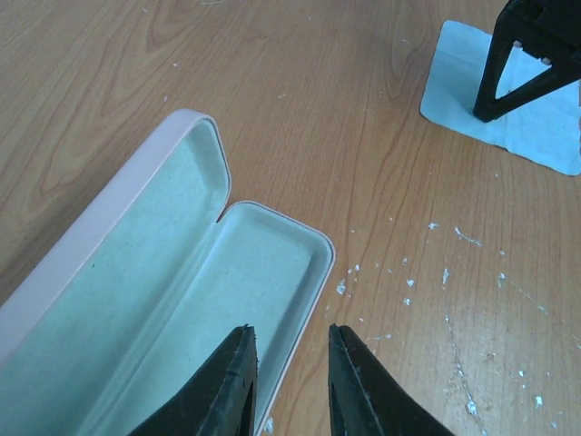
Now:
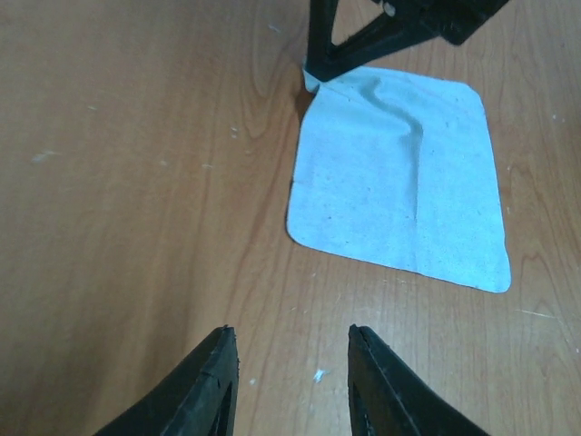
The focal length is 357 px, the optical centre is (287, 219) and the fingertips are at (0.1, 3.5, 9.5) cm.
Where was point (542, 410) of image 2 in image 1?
out of view
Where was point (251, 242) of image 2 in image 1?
[390, 150]
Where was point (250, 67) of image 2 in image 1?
[390, 61]
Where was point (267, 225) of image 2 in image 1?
[400, 144]
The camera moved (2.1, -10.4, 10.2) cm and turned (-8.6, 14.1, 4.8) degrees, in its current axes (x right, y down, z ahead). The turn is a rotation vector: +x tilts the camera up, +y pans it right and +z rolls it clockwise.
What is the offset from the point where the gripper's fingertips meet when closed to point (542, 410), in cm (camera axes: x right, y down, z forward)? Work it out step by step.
Match in image 1: out of view, so can't triangulate
Estimated depth: about 17.9 cm
Right of the camera: about 13.0 cm
Down from the camera: about 9.7 cm
Offset = (right, down, depth) - fingertips = (13.0, 9.7, 17.9) - (0.1, 3.5, 9.5) = (12.9, 6.2, 8.4) cm
Is that point where the fingertips would close? no
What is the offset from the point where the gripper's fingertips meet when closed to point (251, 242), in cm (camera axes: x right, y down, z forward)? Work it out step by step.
Match in image 1: (390, 150)
Lens distortion: small
With the camera's turn undone = (390, 150) rotated by (8.6, -14.1, -4.8) degrees = (293, 91)
Disparity in y = 91 - 242 = -151 px
Pixels from centre = 91 - 219 = -128 px
Depth = (focal length * move down - pixels from centre * move ahead) / disparity = (357 * (-10.4) - (-128) * 10.2) / (-151) = (-3712.8 - (-1305.6)) / (-151) = -2407.2 / (-151) = 15.9 cm
Right of the camera = (x - centre x) * depth / focal length = (251 - 287) * 15.9 / 357 = -1.6 cm
Down from the camera = (y - centre y) * depth / focal length = (242 - 219) * 15.9 / 357 = 1.0 cm
Offset = (right, down, depth) - fingertips = (-1.6, 1.0, 15.9) - (0.1, 3.5, 9.5) = (-1.7, -2.5, 6.4) cm
Is that point where the fingertips would close? no
